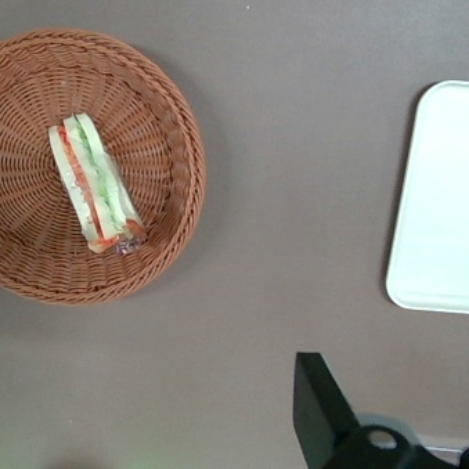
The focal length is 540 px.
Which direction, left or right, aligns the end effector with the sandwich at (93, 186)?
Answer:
Left.
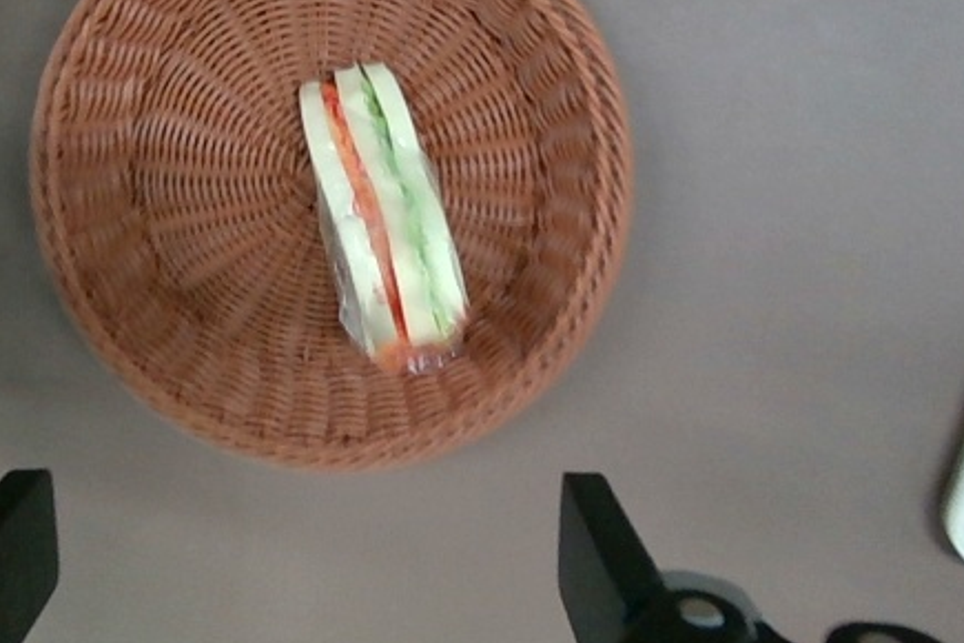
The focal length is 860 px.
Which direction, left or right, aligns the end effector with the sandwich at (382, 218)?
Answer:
Right.
